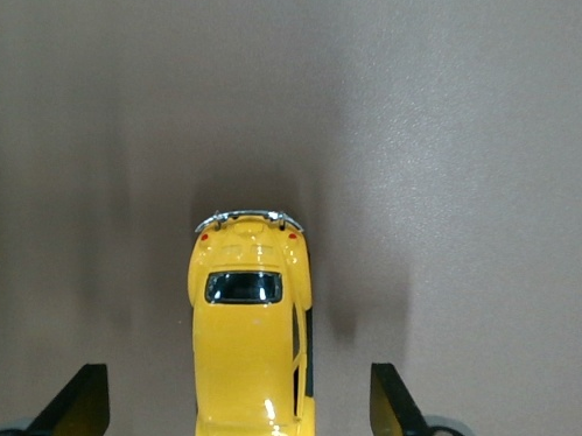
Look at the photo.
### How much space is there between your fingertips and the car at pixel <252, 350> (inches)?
0.8 in

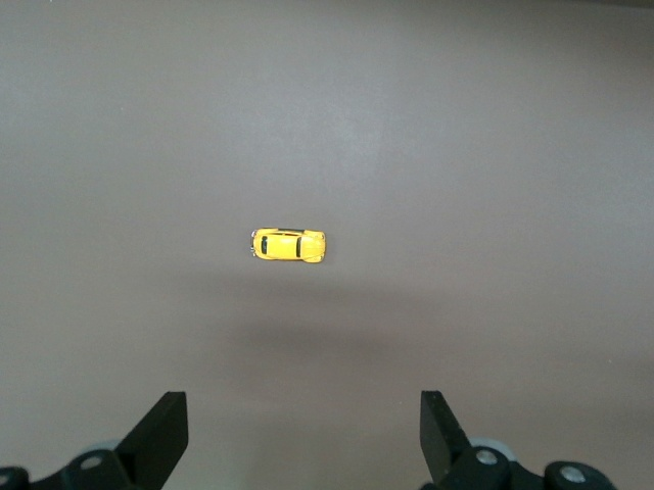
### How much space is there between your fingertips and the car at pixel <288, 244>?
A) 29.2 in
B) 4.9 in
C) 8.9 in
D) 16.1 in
D

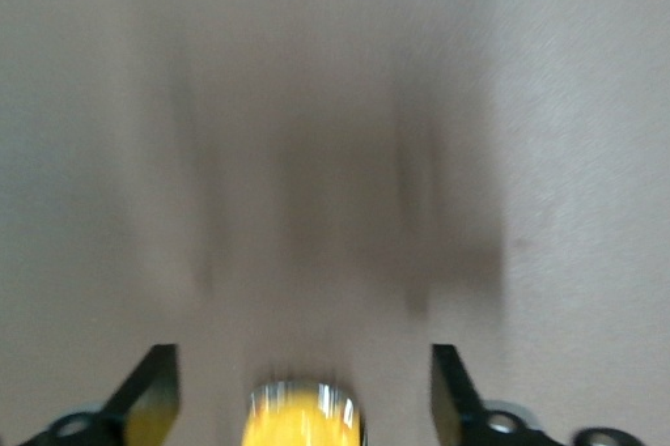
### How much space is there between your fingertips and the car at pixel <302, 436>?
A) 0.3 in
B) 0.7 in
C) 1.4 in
C

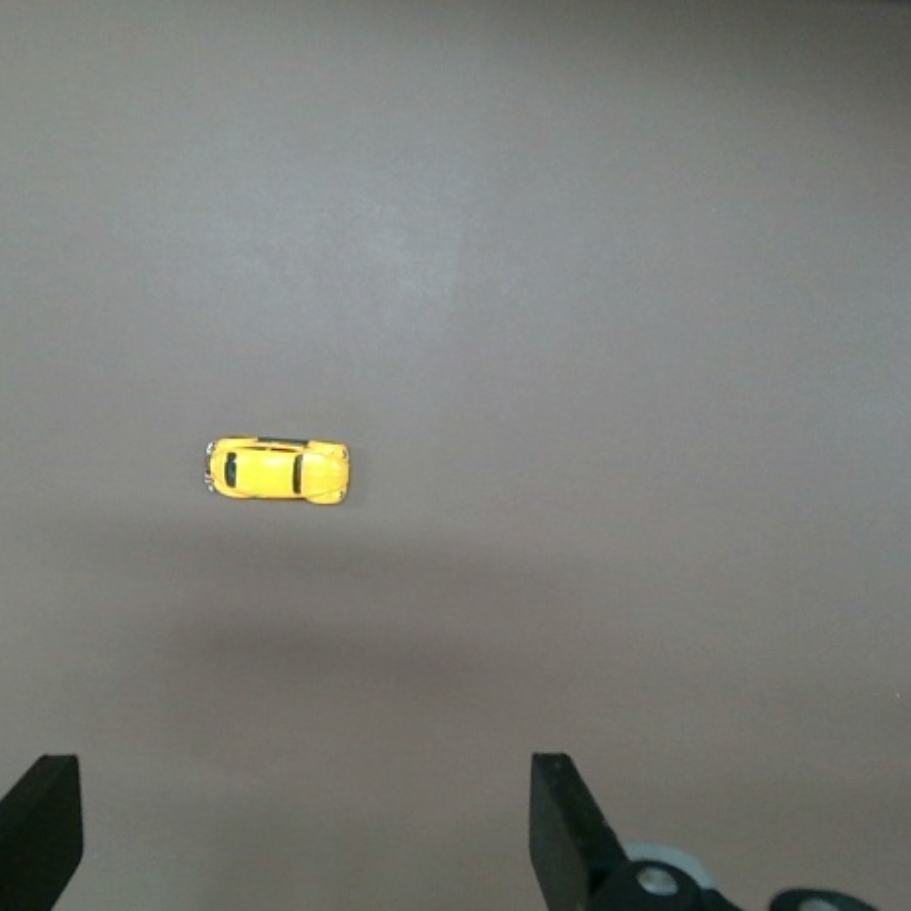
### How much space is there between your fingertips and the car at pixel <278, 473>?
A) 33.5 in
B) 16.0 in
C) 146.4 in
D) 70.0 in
B

